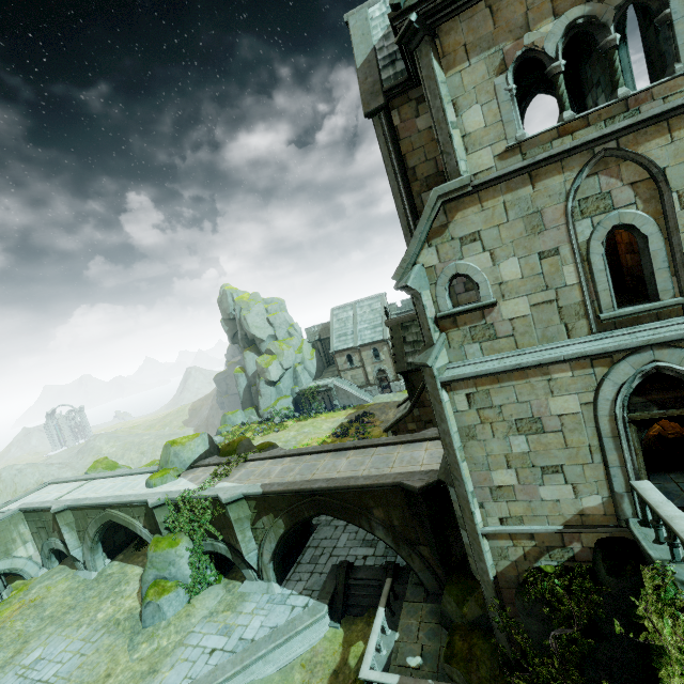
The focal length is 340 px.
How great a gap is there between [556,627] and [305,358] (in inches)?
1785

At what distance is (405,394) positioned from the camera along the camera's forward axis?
44438mm

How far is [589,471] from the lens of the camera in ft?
27.8

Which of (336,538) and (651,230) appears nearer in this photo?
(651,230)

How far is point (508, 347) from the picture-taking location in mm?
8781

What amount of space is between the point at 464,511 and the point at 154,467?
72.7 feet

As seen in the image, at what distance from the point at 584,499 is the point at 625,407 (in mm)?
2604

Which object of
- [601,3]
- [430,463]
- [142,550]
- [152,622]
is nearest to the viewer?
[601,3]

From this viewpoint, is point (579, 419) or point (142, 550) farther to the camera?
point (142, 550)

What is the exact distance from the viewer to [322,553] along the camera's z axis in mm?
17891

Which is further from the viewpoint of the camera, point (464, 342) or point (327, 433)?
point (327, 433)

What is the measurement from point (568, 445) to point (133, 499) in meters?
21.3

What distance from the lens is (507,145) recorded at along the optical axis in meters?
7.88

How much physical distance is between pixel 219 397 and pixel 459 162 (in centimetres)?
7329

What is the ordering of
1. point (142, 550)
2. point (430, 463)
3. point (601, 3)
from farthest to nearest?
point (142, 550)
point (430, 463)
point (601, 3)

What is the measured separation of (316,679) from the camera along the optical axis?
12.7 meters

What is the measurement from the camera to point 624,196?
7.44 m

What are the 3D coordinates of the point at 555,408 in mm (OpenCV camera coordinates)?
(5280, 1654, 8469)

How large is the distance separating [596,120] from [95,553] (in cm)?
3173

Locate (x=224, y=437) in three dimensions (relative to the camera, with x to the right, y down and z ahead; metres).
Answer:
(-15.13, 12.37, 44.22)

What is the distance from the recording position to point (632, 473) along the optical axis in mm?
8086

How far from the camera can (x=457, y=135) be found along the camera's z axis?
8.22 metres

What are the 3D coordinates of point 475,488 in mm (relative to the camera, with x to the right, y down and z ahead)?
(3730, 4119, 9586)
